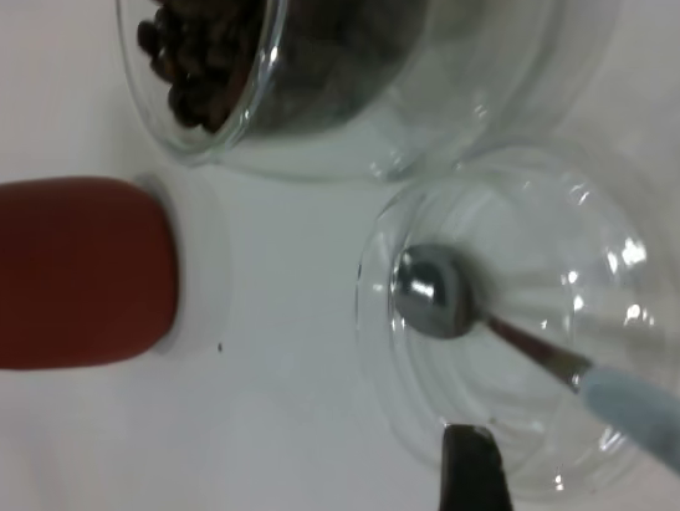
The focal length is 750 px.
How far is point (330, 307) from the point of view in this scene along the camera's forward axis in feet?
0.863

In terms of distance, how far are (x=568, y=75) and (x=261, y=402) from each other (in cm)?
18.6

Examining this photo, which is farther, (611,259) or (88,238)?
(88,238)

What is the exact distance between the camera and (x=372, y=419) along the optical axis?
0.247m

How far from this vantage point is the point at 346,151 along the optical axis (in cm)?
24.9

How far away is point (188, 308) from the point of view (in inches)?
14.20

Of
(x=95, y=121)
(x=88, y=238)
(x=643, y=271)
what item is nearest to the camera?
(x=643, y=271)

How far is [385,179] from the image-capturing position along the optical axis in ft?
0.763

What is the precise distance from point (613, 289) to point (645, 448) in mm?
35

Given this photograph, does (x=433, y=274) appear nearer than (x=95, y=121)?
Yes

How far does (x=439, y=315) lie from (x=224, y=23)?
0.092 metres

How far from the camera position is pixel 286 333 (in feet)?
0.944

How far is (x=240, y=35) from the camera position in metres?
0.166

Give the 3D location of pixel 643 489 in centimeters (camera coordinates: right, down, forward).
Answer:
(6.7, 5.2, 16.7)

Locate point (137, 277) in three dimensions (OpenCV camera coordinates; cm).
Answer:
(-9.3, 1.0, 34.8)

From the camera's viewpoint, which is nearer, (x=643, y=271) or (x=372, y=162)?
(x=643, y=271)

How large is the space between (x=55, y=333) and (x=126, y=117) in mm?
131

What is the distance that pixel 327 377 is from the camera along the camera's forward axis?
0.875 feet

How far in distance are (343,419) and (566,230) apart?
0.115 m

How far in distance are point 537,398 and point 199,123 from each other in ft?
0.350

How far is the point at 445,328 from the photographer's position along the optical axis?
0.205 metres

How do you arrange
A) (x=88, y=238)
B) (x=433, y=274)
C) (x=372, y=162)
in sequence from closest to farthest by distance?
(x=433, y=274) < (x=372, y=162) < (x=88, y=238)

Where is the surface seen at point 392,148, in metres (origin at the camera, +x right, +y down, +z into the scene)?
(0.016, -0.032, 0.229)
